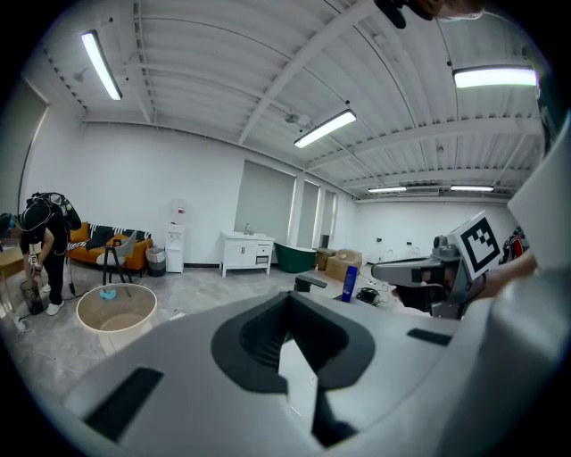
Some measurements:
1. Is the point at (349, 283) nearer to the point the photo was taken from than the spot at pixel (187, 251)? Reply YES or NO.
YES.
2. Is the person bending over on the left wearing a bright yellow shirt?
No, the person bending over on the left is dressed in dark clothes.
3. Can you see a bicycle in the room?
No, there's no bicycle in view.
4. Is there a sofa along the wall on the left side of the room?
Yes, there is.
